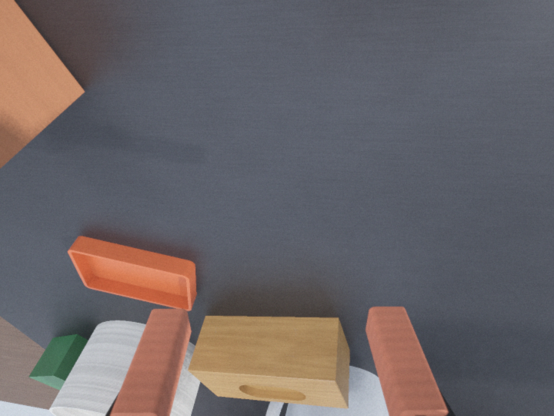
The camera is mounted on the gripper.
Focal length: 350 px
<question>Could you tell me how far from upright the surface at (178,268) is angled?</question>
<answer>Around 0°.</answer>
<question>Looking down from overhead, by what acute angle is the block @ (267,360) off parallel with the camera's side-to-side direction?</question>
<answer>Around 17°.</answer>
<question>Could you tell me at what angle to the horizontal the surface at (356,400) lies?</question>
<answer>Around 82°.</answer>
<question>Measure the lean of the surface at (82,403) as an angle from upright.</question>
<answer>Around 1°.</answer>
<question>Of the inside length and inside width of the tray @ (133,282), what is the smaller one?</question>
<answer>Around 4.3 cm.</answer>
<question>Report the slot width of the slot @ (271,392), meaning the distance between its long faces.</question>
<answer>Around 2.6 cm.</answer>
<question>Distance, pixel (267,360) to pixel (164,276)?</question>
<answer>Around 9.0 cm.</answer>
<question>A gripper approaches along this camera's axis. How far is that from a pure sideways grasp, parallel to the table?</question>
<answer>Around 43°.</answer>
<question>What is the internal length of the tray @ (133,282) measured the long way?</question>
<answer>Around 7.3 cm.</answer>
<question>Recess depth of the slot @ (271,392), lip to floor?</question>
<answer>Around 0.6 cm.</answer>
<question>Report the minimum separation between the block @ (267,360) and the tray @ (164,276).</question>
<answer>Around 2.8 cm.</answer>
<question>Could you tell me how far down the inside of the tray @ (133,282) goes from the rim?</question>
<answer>Around 0.9 cm.</answer>
